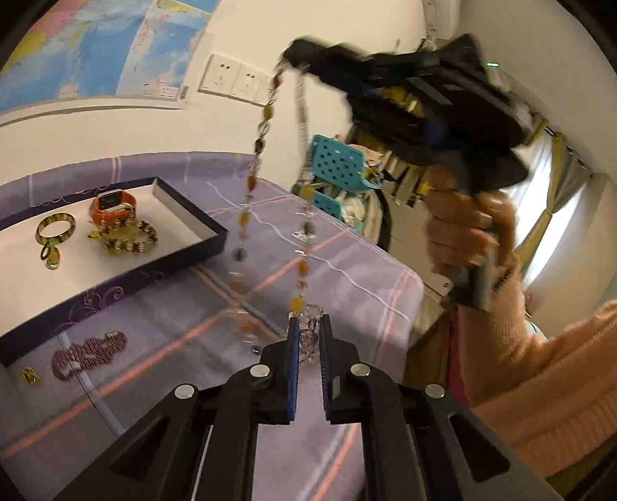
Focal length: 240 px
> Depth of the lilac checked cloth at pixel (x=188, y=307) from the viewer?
206 mm.
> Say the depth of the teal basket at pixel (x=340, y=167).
905 mm.
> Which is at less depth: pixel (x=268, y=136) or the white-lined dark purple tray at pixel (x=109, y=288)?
The white-lined dark purple tray at pixel (x=109, y=288).
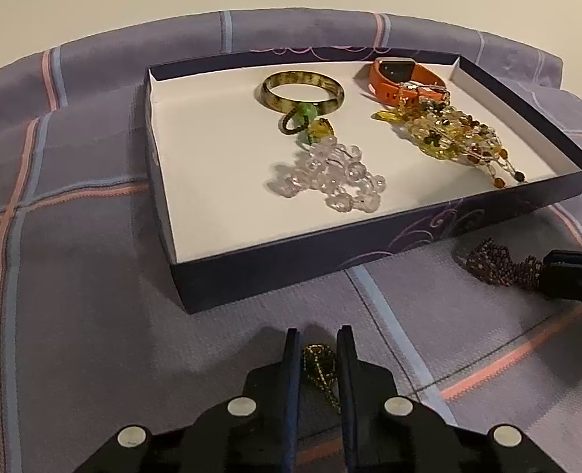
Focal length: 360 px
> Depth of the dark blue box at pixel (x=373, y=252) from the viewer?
152 mm.
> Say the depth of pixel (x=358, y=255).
149 mm.
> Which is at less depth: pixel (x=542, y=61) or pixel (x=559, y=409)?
Pixel (x=559, y=409).
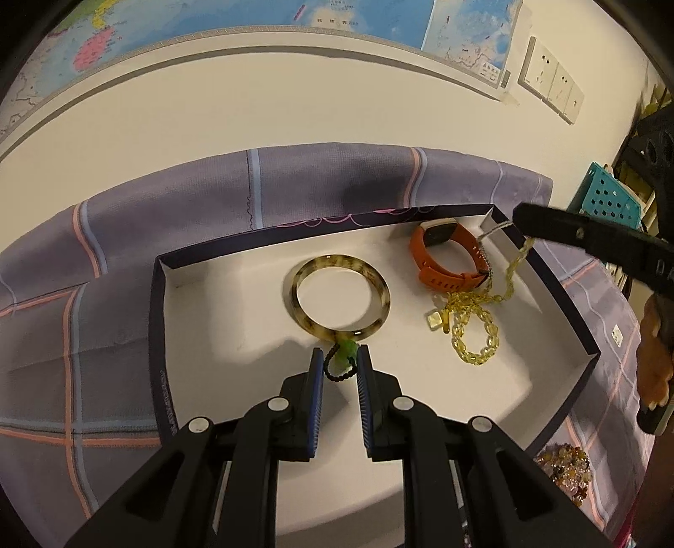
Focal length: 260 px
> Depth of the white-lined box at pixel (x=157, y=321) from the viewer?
112 mm.
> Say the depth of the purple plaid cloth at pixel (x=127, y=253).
173 mm.
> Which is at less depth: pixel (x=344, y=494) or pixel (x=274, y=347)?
Pixel (x=344, y=494).
